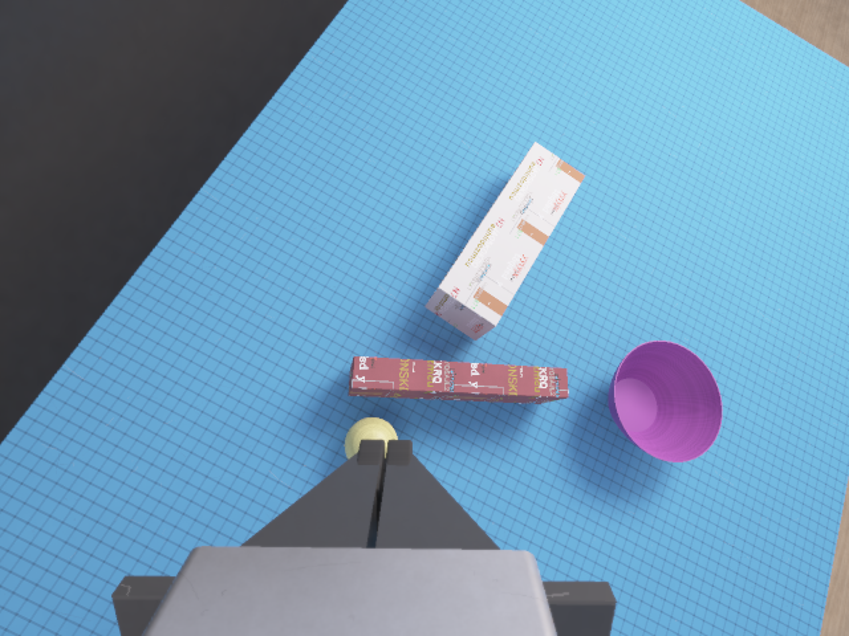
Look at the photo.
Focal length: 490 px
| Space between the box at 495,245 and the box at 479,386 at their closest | 1.6 inches |
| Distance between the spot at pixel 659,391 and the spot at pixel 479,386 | 10.6 inches |
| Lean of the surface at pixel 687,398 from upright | 28 deg |
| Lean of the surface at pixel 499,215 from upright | 90 deg |
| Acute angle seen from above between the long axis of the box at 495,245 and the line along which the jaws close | 59 deg |
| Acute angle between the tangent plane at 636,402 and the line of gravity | 90 deg |
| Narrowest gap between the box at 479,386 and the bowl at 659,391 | 2.2 inches |
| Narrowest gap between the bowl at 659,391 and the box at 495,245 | 5.7 inches |
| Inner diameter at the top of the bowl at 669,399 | 5.3 inches |
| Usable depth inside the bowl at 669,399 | 2.7 inches |
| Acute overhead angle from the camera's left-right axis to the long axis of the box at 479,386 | 1 deg |
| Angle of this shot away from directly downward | 19 deg |
